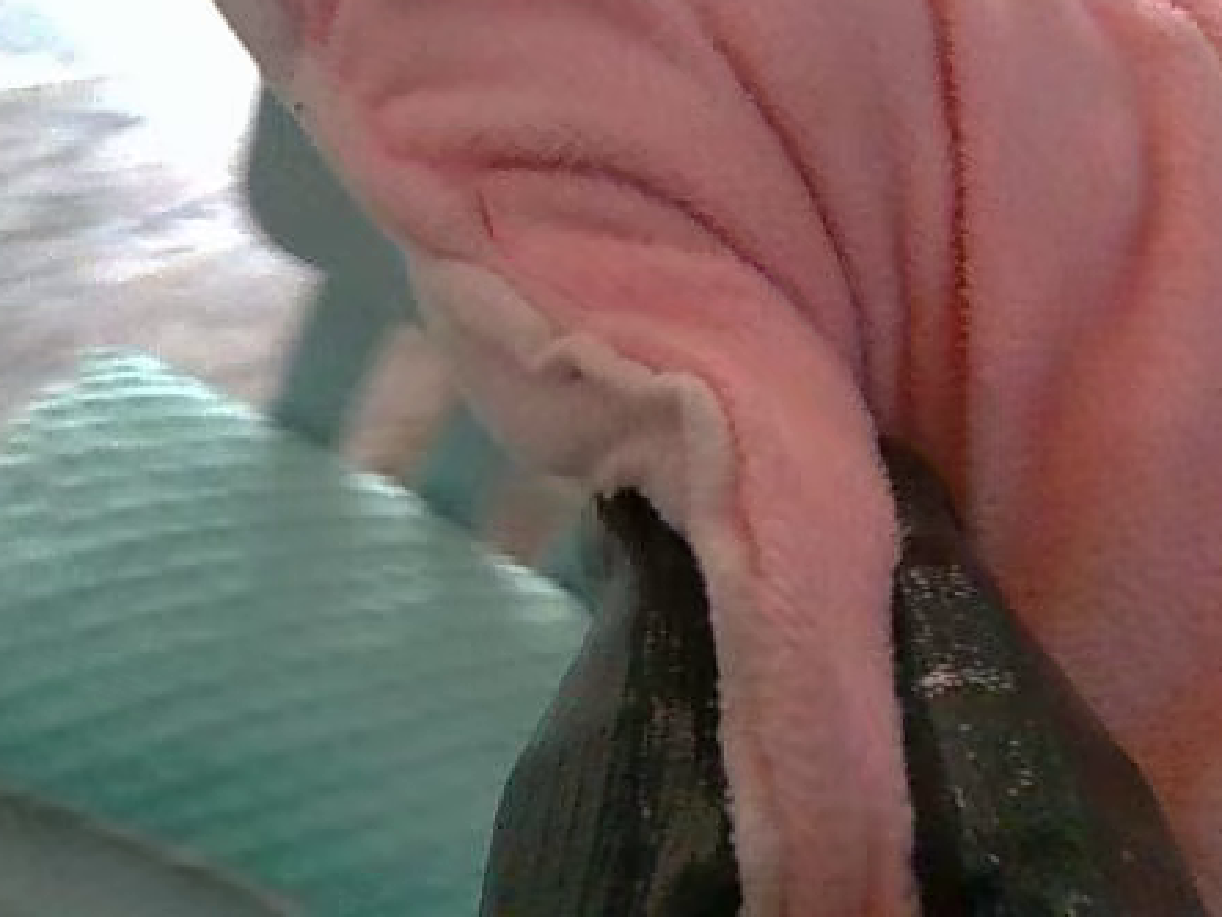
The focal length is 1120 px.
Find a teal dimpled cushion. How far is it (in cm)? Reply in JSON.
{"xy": [191, 631], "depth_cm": 45.2}
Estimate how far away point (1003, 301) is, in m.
0.10
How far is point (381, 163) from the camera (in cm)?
9.8
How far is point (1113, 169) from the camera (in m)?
0.10
